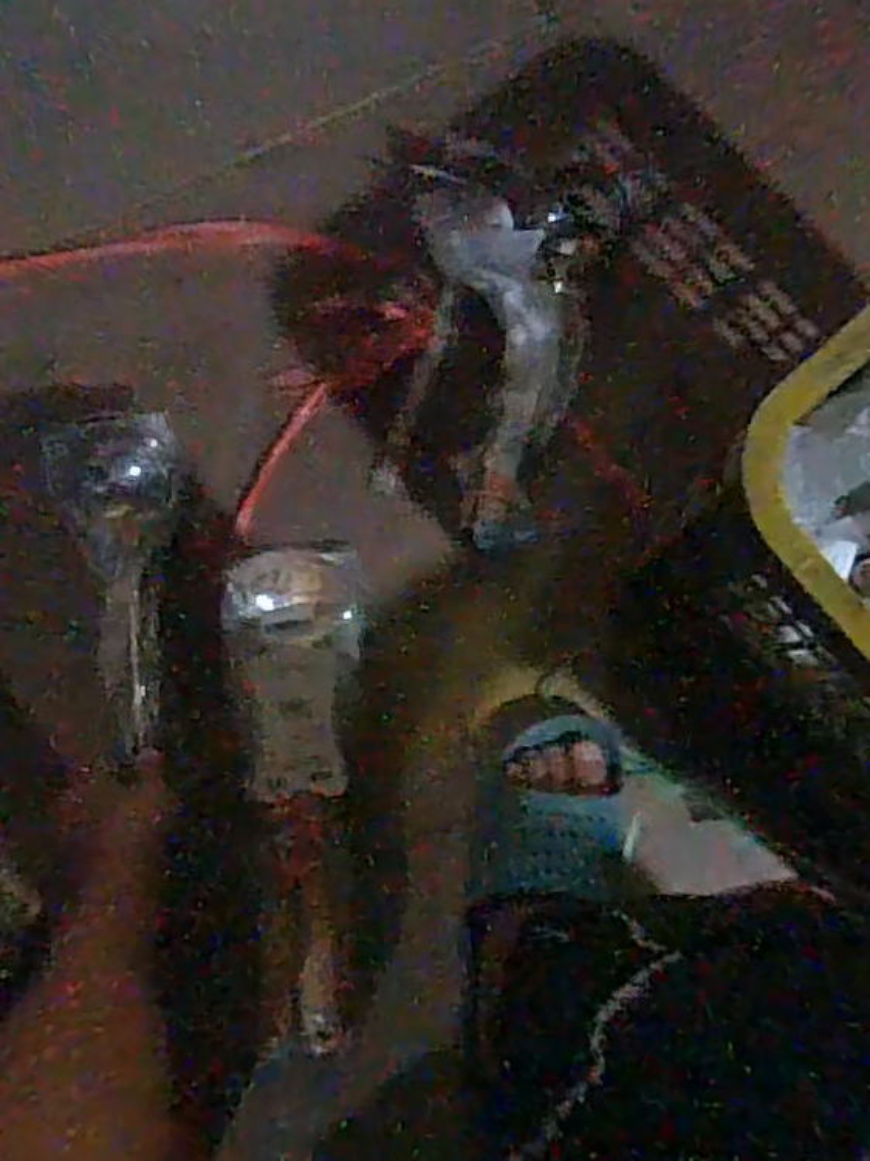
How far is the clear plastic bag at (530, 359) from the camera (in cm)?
71.4
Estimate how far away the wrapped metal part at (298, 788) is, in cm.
65.1
